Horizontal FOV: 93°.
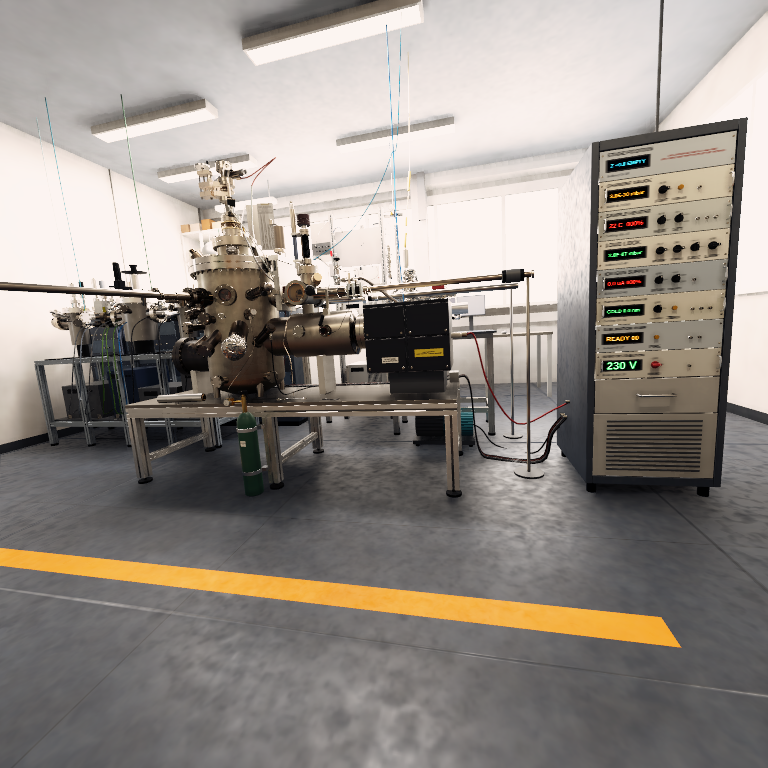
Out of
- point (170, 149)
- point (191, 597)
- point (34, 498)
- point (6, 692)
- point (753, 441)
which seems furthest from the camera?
point (170, 149)

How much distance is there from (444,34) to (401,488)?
10.247 feet

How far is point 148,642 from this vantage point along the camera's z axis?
1.044 m

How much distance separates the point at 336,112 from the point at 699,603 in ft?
13.705

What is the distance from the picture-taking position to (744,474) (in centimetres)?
186.6

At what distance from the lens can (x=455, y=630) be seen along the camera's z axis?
3.342ft

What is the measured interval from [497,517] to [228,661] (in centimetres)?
112.6

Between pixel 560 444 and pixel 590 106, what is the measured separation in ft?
11.474

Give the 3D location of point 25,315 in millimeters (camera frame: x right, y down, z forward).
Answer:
(-3329, -636, 3360)

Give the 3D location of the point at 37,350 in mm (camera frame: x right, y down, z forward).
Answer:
(-3299, -319, 3445)

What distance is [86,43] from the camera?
245.3cm

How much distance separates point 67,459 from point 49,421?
71.0 centimetres

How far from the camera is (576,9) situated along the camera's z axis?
242.9cm

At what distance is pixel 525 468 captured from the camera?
209.0 centimetres

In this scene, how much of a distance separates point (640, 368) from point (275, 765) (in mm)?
1835

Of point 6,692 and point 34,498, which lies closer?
point 6,692

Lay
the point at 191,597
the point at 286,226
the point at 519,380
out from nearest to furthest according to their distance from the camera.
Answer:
the point at 191,597, the point at 519,380, the point at 286,226

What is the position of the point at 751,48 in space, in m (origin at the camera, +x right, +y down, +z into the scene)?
(2.730, -2.492, 2.688)

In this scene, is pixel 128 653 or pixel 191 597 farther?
pixel 191 597

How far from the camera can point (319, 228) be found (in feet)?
11.136

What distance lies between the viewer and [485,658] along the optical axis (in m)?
0.927

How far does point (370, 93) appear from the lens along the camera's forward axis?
124.04 inches

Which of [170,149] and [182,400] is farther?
[170,149]
